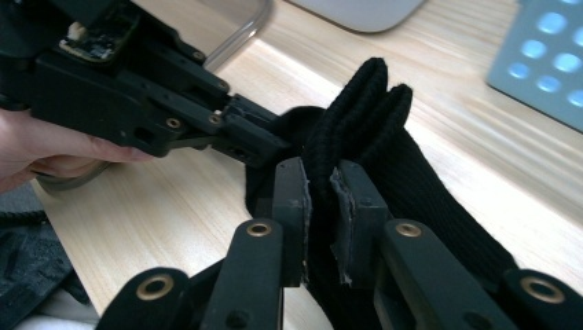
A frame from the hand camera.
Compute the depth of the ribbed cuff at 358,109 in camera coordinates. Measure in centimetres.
11.3 centimetres
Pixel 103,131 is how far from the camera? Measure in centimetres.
12.6 centimetres
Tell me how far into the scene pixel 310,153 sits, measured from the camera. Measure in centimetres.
10.4 centimetres
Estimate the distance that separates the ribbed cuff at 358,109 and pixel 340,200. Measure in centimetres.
4.3 centimetres
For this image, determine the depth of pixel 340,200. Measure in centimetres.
8.6 centimetres
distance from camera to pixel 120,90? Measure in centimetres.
11.7 centimetres
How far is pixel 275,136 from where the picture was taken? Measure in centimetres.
16.4 centimetres
